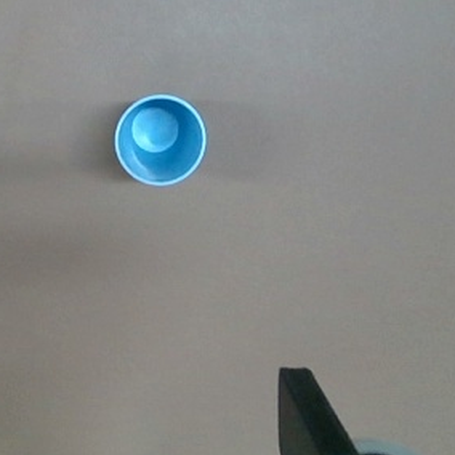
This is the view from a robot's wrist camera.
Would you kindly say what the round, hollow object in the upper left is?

It is a plain blue cup, seen from above.

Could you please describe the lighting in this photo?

Soft and rather dim, with faint shadows

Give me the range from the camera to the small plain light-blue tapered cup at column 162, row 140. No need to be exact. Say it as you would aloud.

Sixty-two centimetres

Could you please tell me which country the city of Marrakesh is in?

Morocco

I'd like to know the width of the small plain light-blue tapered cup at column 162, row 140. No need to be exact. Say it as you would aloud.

Nine centimetres

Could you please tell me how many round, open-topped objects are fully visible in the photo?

Just one

